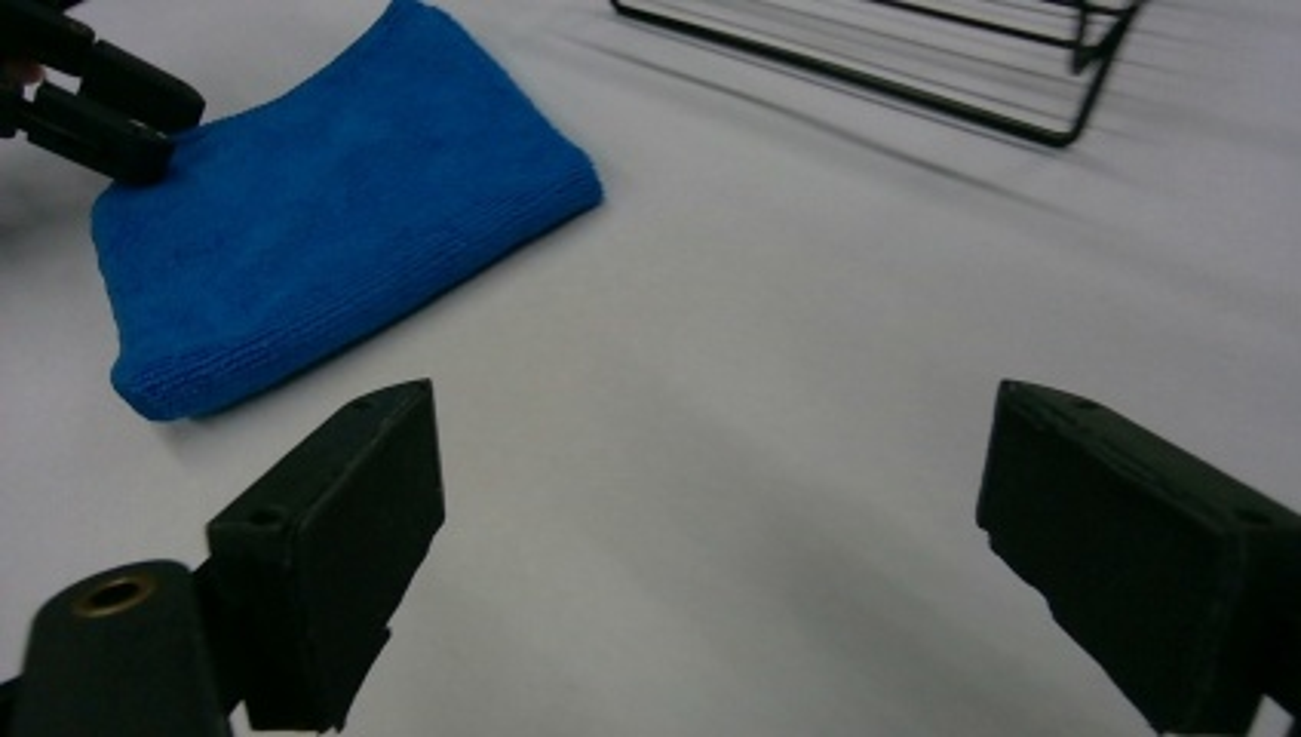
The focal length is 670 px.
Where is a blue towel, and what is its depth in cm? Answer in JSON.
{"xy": [345, 198], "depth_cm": 23.4}
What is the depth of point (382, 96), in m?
0.27
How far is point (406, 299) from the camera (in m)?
0.21
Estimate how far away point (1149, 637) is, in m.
0.07
